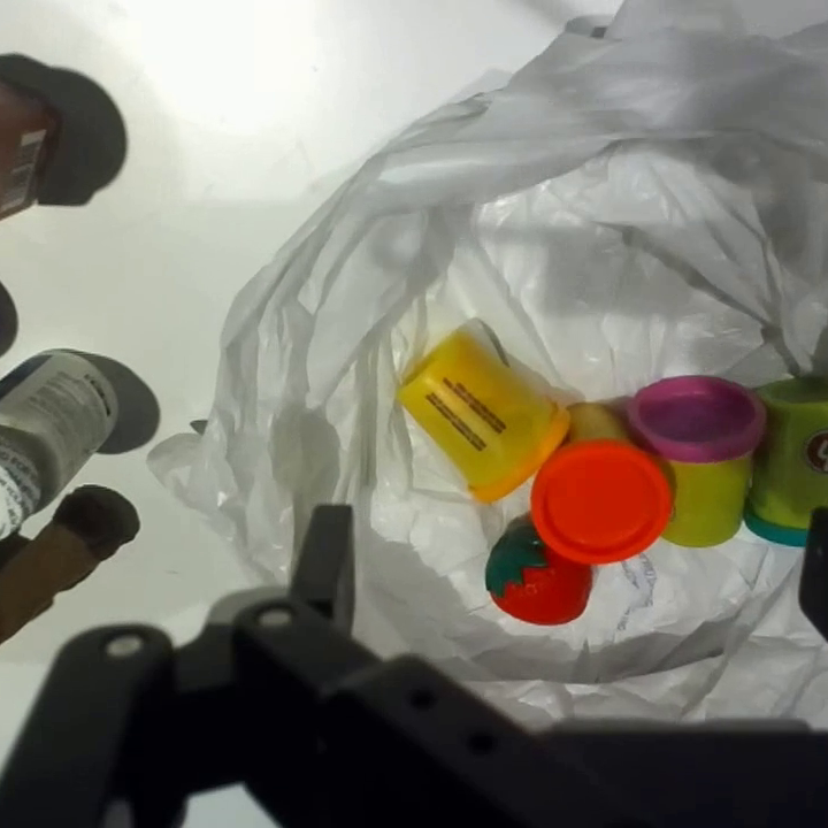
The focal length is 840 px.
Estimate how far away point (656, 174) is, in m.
0.310
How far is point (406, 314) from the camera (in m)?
0.336
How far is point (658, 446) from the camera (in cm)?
31.8
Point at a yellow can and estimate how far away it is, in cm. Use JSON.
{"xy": [489, 418], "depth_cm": 31.3}
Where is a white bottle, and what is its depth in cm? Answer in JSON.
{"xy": [13, 450], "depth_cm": 29.3}
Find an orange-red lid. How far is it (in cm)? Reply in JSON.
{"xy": [600, 490], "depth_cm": 31.2}
